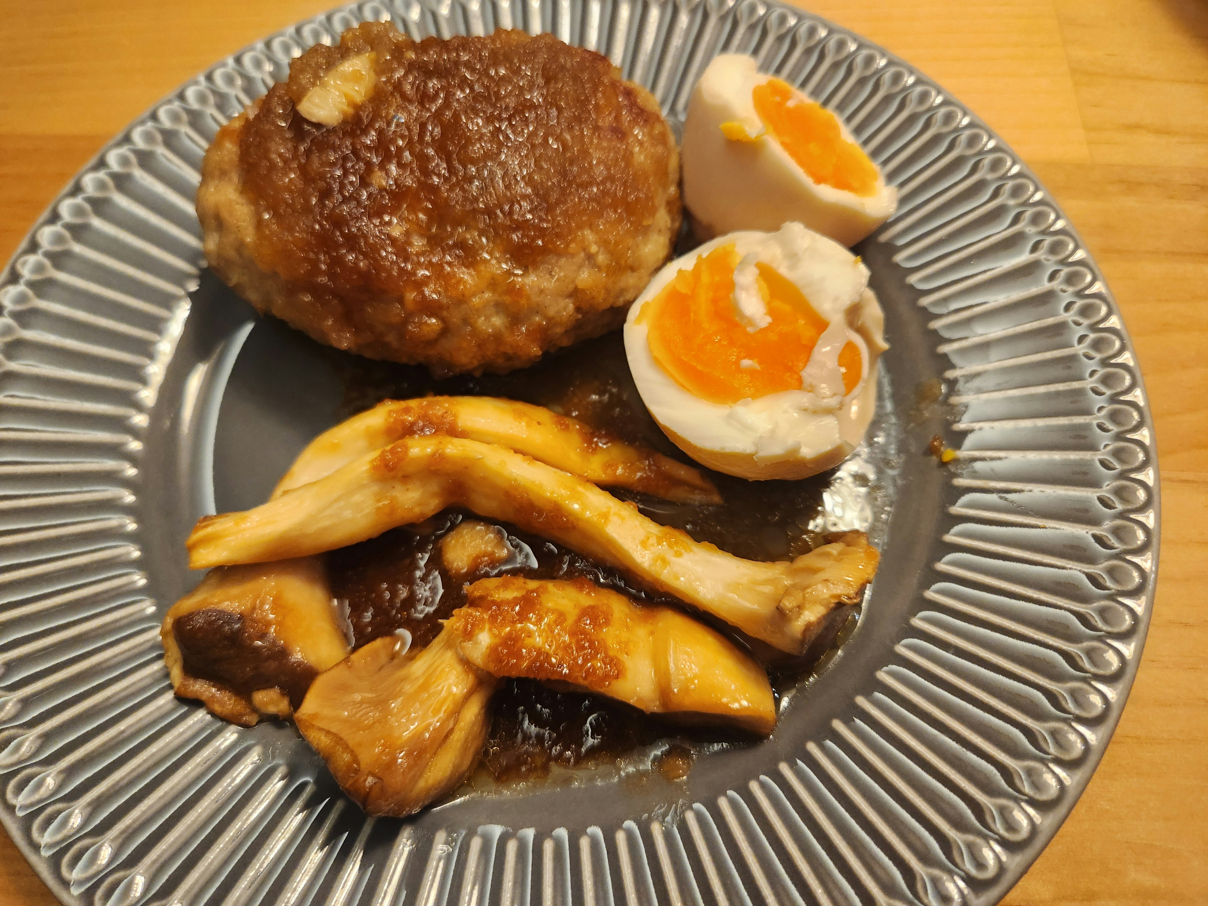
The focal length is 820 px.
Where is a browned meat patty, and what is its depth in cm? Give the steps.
Location: (444, 197)
Opposite edges: (197, 204), (675, 193)
Size in pixels = sqrt((675 - 197)^2 + (204 - 193)^2) = 478 px
True size: about 9.6 cm
Depth = focal length * true size / size in pixels = 820 * 9.6 / 478 = 16.5 cm
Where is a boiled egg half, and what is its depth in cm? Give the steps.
Location: (760, 353)
Opposite edges: (625, 336), (876, 367)
Size in pixels = sqrt((876 - 625)^2 + (367 - 336)^2) = 253 px
True size: about 5.0 cm
Depth = focal length * true size / size in pixels = 820 * 5.0 / 253 = 16.2 cm
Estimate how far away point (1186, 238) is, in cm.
20.5
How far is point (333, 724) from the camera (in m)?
0.14
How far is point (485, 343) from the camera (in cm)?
16.7
